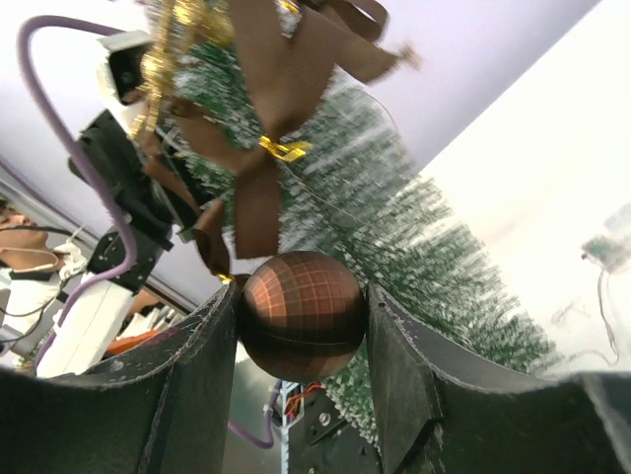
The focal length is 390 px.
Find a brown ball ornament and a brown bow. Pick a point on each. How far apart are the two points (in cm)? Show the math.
Brown ball ornament: at (301, 314), depth ≈ 12.2 cm
Brown bow: at (264, 147), depth ≈ 15.1 cm
Offset in the image plane ≈ 6.2 cm
Depth offset = 15.1 - 12.2 = 2.9 cm
Straight-line distance = sqrt(offset in the image plane^2 + depth offset^2) = sqrt(6.2^2 + 2.9^2) = 6.8 cm
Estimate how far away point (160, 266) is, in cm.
76.9
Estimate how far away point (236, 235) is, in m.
0.162
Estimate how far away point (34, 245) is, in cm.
134.9
